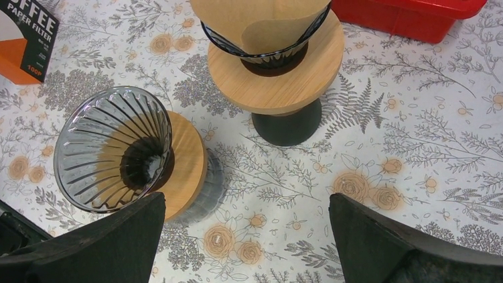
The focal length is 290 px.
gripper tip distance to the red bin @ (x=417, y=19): 33.5 cm.
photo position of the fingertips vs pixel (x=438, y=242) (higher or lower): Higher.
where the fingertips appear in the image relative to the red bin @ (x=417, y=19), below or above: Below.
